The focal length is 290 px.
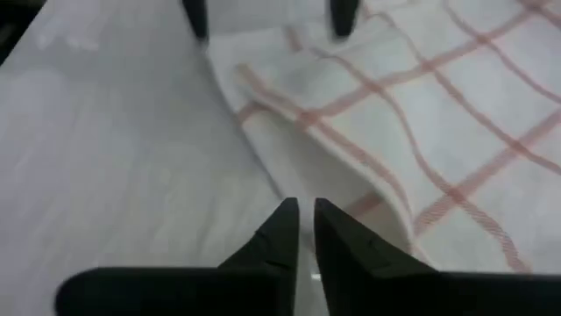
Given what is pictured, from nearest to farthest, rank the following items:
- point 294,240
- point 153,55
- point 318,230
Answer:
point 294,240
point 318,230
point 153,55

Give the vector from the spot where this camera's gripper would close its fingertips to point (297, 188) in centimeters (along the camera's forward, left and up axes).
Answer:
(1.9, 0.3, 0.5)

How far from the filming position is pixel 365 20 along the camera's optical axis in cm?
18.1

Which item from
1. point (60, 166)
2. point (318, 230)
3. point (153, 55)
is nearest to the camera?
point (318, 230)

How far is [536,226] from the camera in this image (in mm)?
138

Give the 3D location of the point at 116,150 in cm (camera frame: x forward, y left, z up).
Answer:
(12.5, 7.2, 0.4)

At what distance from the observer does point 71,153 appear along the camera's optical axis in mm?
122

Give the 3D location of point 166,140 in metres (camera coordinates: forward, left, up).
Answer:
(0.130, 0.052, 0.009)

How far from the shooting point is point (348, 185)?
13.4 cm

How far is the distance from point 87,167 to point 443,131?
0.18m

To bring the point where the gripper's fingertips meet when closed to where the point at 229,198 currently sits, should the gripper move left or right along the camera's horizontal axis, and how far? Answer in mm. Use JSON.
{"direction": "left", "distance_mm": 33}

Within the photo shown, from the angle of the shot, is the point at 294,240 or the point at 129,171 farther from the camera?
the point at 129,171

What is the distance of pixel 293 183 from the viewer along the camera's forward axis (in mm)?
129

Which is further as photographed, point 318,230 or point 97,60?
point 97,60

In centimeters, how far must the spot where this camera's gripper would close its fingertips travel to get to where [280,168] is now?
2.8

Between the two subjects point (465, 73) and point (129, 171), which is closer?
point (129, 171)

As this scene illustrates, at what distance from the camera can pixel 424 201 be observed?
136 mm

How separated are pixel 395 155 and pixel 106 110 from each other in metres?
0.14

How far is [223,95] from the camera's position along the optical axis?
14.4 cm

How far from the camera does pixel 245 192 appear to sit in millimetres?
125

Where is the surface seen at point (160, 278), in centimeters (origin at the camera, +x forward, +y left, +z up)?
(3.5, 1.5, -1.5)

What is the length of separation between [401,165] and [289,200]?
68 millimetres

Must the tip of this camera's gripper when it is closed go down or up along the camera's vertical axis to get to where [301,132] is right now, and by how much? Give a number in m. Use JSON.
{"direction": "up", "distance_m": 0.032}

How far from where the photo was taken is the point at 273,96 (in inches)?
5.64

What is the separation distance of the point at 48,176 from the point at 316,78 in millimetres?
130

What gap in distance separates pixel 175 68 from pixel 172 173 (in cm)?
5.8

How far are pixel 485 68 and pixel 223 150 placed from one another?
0.17m
